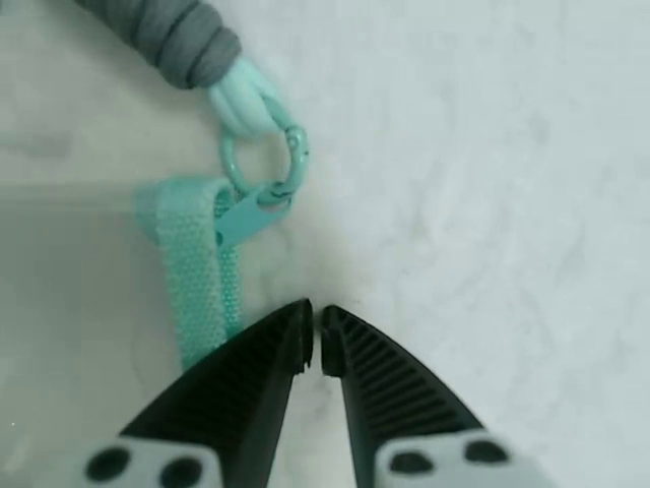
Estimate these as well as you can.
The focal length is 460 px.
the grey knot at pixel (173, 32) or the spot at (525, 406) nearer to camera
the grey knot at pixel (173, 32)

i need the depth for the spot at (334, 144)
0.132 m

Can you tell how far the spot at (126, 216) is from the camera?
0.131 m

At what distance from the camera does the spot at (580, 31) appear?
0.125 m

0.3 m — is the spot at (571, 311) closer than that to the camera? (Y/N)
Y

